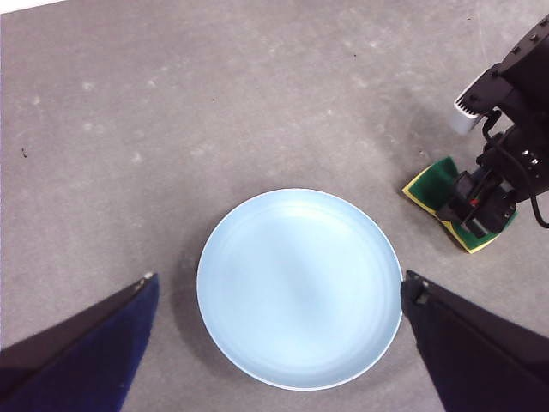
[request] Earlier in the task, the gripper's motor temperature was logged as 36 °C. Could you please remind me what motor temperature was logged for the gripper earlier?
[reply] The gripper's motor temperature was logged as 36 °C.
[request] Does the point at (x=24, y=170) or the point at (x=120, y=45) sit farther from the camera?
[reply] the point at (x=120, y=45)
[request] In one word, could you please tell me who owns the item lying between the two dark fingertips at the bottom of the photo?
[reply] I'm sorry, but I can't tell who owns it from a photo.
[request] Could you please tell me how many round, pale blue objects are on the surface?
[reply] Just one.
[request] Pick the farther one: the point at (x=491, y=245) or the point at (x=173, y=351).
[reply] the point at (x=491, y=245)
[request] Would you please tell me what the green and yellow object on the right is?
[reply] It looks like a kitchen sponge with a green scouring side.
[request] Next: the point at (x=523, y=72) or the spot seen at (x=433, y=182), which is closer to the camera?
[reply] the point at (x=523, y=72)
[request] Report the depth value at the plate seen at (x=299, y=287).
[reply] 39.3 cm
